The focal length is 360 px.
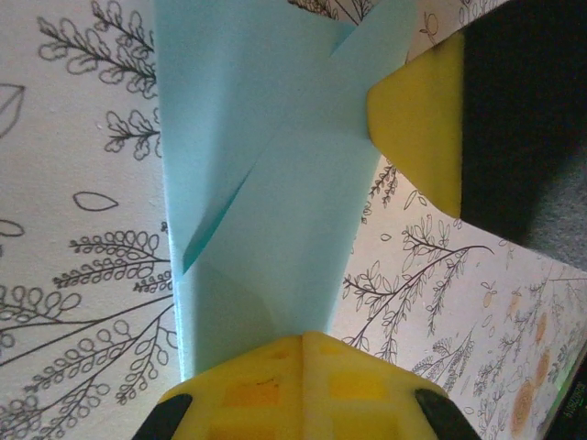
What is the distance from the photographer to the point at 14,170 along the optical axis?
0.056 meters

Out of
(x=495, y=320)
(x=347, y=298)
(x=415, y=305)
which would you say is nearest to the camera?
(x=347, y=298)

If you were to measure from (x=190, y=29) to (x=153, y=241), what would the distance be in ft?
0.139

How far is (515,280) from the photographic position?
20.5 cm

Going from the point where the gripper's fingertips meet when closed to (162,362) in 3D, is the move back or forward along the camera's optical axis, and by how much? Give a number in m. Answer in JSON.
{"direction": "back", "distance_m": 0.019}

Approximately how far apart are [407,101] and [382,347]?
87 millimetres

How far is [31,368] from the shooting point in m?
0.060

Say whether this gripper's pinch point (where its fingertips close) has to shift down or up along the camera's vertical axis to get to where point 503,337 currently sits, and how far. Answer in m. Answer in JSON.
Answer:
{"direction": "down", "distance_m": 0.033}

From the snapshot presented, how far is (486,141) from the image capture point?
64 mm

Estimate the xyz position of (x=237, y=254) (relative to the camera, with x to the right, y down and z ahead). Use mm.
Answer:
(-13, 8, 81)

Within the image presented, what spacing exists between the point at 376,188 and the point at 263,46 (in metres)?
0.055

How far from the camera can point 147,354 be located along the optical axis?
2.86 inches

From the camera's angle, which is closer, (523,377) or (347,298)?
(347,298)

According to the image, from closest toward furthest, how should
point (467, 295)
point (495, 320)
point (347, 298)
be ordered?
point (347, 298), point (467, 295), point (495, 320)

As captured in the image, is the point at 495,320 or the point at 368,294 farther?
the point at 495,320

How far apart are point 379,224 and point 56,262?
0.089 meters

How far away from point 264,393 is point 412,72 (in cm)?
6.9

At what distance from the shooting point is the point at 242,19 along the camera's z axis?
0.075 meters

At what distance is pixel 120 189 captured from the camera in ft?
0.216

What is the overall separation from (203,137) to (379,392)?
0.061 meters

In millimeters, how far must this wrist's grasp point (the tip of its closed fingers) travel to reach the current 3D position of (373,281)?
37

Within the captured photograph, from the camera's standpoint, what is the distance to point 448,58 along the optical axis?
6.4 centimetres

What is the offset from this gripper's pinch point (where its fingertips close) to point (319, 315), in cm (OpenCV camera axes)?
(0.5, -0.7, 0.7)

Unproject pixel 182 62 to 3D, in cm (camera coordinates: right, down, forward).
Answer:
(-2.2, -3.1, 6.9)

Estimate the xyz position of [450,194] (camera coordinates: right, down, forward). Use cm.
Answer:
(3.2, -0.5, 7.3)

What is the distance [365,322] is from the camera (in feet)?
0.388

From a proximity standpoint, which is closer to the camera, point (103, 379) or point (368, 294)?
point (103, 379)
